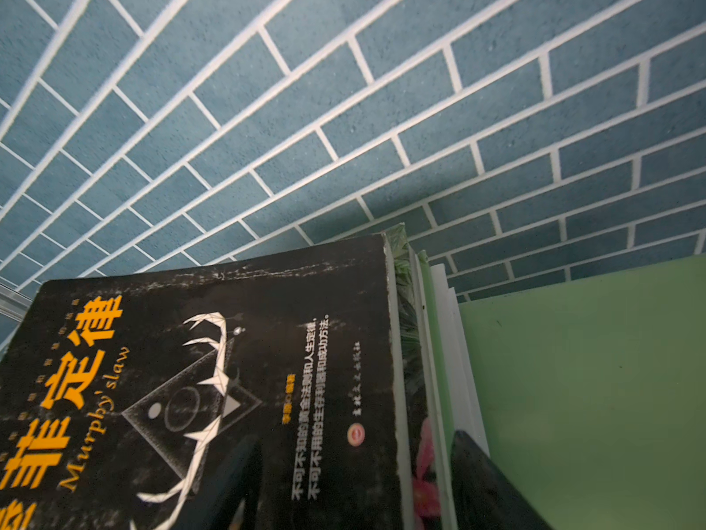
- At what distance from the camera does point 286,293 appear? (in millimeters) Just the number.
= 140
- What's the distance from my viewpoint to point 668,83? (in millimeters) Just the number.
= 246
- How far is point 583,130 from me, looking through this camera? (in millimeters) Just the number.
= 275
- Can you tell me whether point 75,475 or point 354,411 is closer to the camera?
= point 354,411
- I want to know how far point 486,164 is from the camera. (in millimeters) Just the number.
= 304
